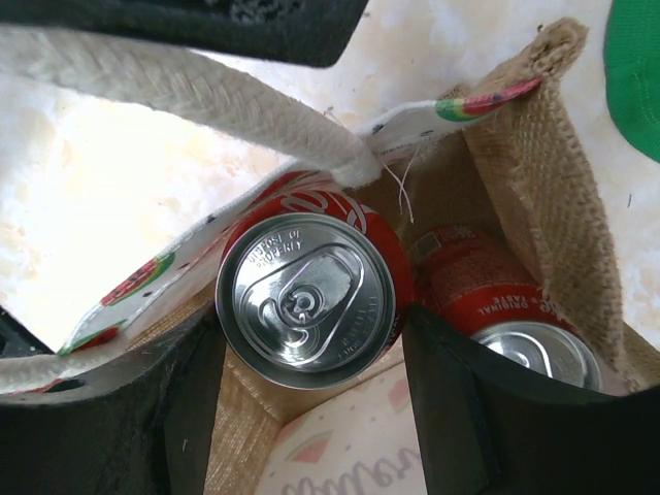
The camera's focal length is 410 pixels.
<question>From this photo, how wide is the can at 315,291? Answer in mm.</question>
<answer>61 mm</answer>
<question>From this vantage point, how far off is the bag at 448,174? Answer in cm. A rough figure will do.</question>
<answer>23 cm</answer>
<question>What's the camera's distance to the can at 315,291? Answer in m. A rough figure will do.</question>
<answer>0.12 m</answer>
